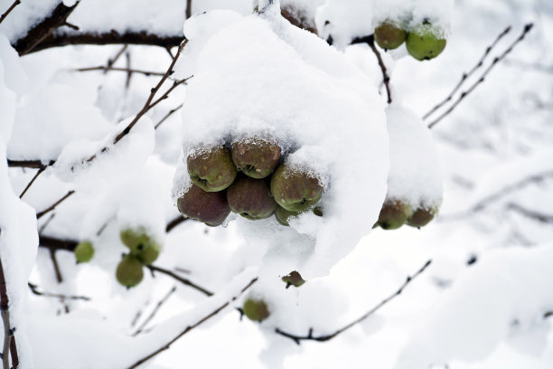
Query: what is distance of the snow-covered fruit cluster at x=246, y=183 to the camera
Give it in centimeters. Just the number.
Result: 66.6
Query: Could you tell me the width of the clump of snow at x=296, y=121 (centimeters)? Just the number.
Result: 25.3
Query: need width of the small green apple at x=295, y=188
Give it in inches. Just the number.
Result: 2.3
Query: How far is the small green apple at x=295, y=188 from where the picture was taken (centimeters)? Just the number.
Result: 62.1
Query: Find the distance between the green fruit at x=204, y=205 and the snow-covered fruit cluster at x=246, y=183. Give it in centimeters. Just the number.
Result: 6.3
